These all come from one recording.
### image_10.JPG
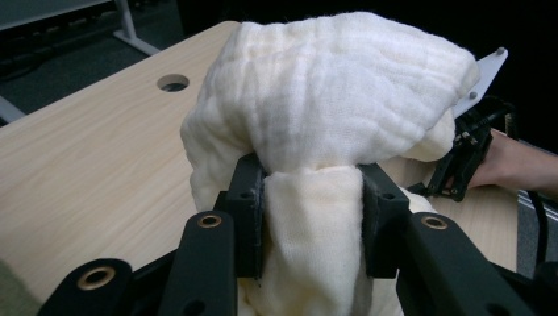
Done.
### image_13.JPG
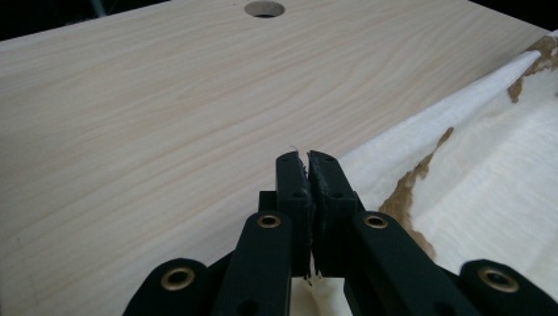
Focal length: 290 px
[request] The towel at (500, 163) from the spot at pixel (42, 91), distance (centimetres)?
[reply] 36.6 centimetres
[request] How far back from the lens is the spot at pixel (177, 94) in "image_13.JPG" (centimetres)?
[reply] 24.2 centimetres
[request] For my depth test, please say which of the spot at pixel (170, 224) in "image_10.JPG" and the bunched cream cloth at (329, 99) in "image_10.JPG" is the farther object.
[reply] The spot at pixel (170, 224) in "image_10.JPG"
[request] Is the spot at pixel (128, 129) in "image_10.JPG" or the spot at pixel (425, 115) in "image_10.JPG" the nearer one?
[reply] The spot at pixel (425, 115) in "image_10.JPG"
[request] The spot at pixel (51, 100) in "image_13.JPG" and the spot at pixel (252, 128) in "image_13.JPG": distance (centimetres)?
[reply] 16.8 centimetres
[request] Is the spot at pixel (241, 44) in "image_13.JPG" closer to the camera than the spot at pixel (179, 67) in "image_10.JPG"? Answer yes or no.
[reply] Yes
